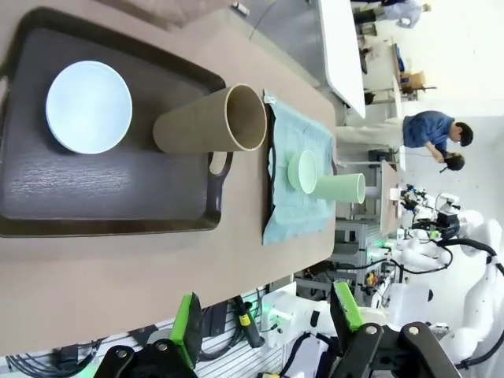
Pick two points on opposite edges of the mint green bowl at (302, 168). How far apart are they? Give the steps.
True size ≈ 11.0 cm
Edge pixels: (302, 151), (302, 191)
Size in the image = 191 - 151 = 40 px
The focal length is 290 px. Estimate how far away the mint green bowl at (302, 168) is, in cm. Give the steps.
Distance from the camera = focal length × true size / size in the image = 290 × 11.0 / 40 = 79.8 cm
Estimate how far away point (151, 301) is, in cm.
46.5
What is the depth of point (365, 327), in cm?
9.6
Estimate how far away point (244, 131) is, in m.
0.405
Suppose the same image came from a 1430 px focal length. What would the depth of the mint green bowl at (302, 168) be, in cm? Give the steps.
Distance from the camera = focal length × true size / size in the image = 1430 × 11.0 / 40 = 393.2 cm
